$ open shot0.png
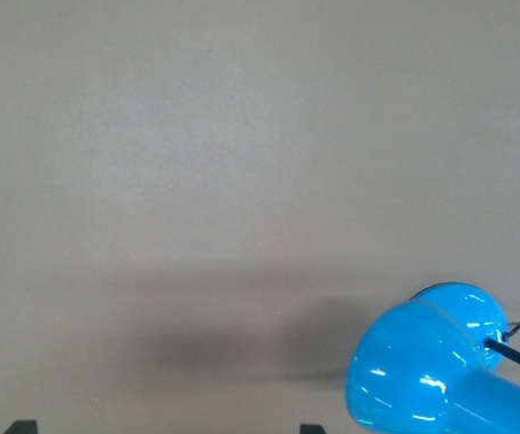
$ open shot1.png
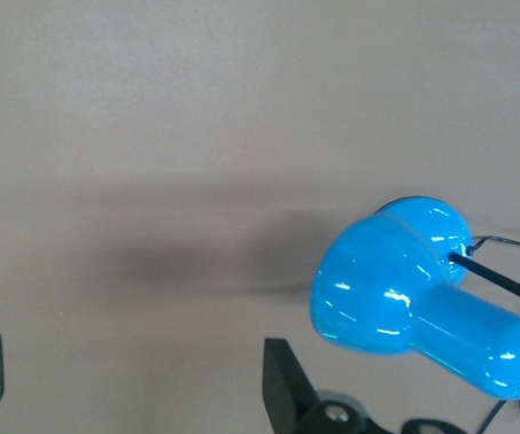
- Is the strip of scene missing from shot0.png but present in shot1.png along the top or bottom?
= bottom
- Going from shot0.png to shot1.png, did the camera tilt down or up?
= down
